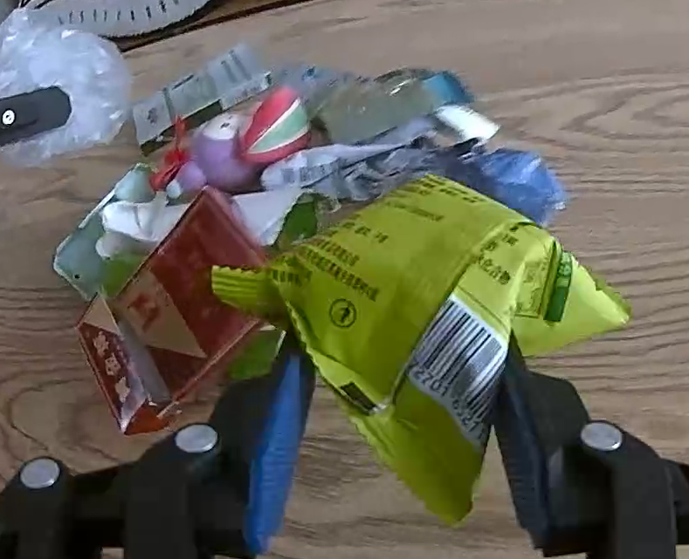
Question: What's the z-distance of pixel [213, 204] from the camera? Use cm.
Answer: 19.3 centimetres

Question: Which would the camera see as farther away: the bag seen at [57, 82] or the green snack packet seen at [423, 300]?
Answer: the bag

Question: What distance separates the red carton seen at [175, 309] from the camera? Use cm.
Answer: 19.1 centimetres

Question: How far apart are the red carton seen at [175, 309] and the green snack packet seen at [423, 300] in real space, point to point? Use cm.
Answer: 11.6 centimetres

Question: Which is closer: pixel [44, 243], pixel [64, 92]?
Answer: pixel [64, 92]

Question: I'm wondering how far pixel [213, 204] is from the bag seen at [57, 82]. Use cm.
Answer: 9.3 centimetres

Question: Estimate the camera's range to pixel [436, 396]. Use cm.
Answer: 10.2 centimetres

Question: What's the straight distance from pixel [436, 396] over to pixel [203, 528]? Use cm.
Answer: 5.1 centimetres

